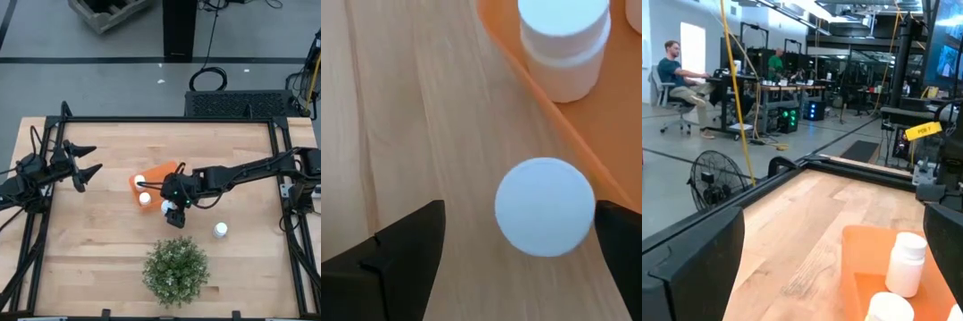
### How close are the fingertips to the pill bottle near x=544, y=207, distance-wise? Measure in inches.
0.6

